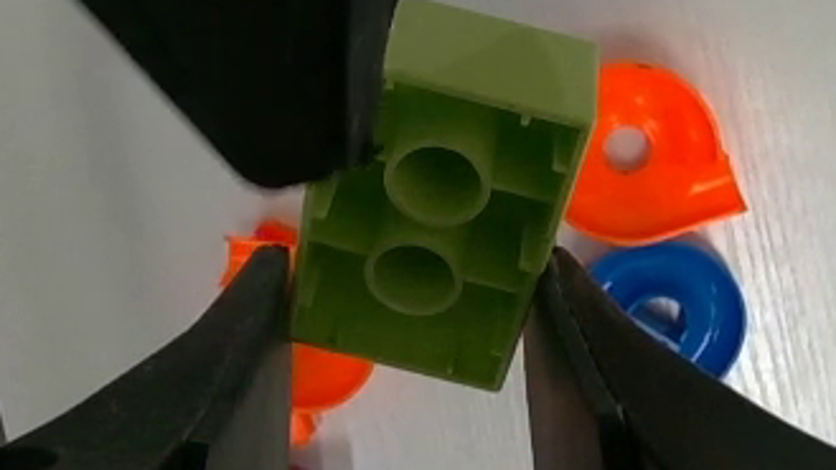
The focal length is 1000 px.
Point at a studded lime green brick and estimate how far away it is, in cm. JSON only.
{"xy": [428, 242], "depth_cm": 12.3}
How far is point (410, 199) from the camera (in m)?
0.121
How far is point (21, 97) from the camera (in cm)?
30.5
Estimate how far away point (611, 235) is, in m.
0.263
